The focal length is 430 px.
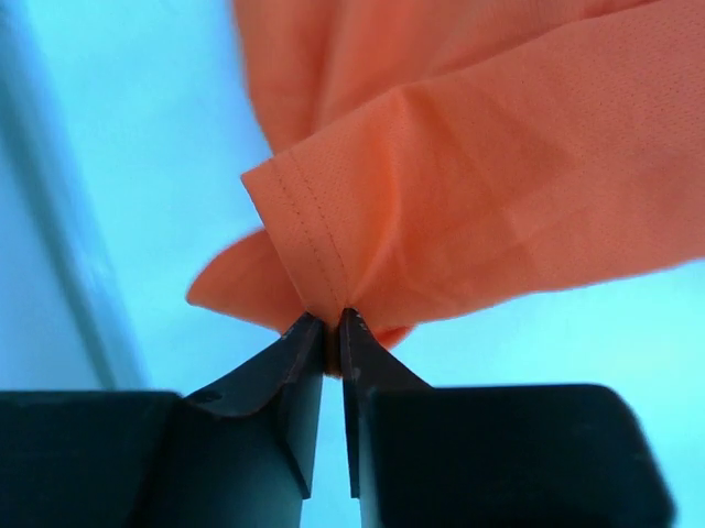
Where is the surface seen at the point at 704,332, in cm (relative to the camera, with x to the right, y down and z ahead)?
(21.9, 3.8, 25.8)

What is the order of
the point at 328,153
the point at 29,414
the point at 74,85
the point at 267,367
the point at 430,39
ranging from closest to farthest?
the point at 29,414 < the point at 267,367 < the point at 328,153 < the point at 430,39 < the point at 74,85

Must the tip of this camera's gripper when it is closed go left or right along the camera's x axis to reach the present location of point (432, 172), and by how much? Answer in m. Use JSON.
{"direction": "right", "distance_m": 0.037}

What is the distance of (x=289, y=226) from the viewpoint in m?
0.14

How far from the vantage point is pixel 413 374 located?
0.09 metres

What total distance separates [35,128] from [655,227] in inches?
14.84

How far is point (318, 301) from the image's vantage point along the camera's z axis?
145mm

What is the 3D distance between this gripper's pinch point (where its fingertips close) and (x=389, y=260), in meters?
0.03

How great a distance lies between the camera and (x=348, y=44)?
7.28 inches

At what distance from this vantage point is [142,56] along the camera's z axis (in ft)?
0.92

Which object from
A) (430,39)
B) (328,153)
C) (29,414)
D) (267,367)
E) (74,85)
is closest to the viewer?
(29,414)

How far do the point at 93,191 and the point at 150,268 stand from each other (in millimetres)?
68

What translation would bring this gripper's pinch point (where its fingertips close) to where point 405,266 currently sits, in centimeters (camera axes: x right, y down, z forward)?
(2.7, -1.8, 0.8)

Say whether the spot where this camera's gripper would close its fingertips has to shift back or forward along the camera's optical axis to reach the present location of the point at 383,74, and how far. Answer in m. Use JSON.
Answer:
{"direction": "forward", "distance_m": 0.031}

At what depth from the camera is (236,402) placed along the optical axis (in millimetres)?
74

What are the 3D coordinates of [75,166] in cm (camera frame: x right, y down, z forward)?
(-19.2, -7.4, 30.3)

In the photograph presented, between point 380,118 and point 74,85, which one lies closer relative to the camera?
point 380,118

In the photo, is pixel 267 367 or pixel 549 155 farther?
pixel 549 155

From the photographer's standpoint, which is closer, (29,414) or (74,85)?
(29,414)

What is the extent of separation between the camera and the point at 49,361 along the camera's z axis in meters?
0.34

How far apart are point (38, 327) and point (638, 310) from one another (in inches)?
16.96

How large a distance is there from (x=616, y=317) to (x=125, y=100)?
0.35 metres

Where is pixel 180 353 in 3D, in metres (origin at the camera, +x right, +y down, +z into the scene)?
(-0.123, 0.062, 0.320)

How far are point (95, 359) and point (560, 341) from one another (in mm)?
339

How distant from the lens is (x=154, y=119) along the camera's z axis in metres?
0.29

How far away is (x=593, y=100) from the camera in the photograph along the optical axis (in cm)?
15.3

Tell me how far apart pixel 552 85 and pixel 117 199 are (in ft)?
0.92
